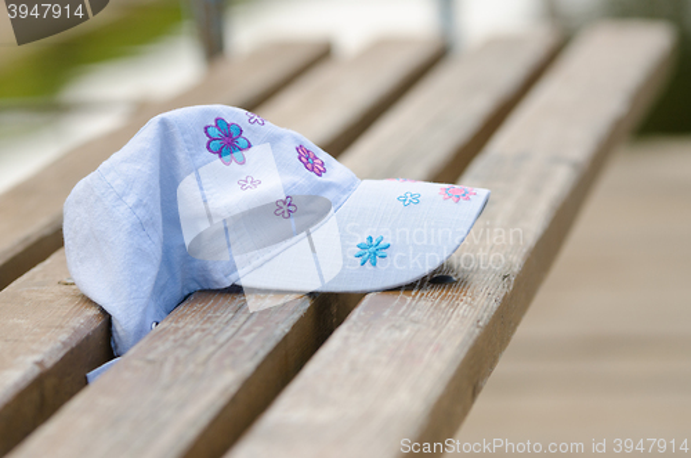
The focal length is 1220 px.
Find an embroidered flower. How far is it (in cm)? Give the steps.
Position in the image: (227, 141)
Opposite edges: (212, 125), (243, 162)
Span in the image = √((243 - 212)² + (162 - 125)²) = 48 px
Actual span ≈ 2.9 cm
Distance = focal length × actual span / span in the image = 1220 × 2.9 / 48 = 73.7 cm
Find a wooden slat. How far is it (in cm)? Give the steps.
Position in the image: (360, 87)
Opposite edges: (277, 125), (441, 46)
Span in the image = √((441 - 277)² + (125 - 46)²) = 182 px
Actual span ≈ 16.9 cm
Distance = focal length × actual span / span in the image = 1220 × 16.9 / 182 = 113.3 cm
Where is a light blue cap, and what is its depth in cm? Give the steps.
Position in the image: (246, 217)
Opposite edges: (64, 222), (478, 213)
Span in the image = √((478 - 64)² + (222 - 213)²) = 414 px
Actual span ≈ 24.5 cm
Distance = focal length × actual span / span in the image = 1220 × 24.5 / 414 = 72.2 cm
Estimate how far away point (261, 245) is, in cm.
72.3
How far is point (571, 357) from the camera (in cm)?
137.5
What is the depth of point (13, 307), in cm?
72.9
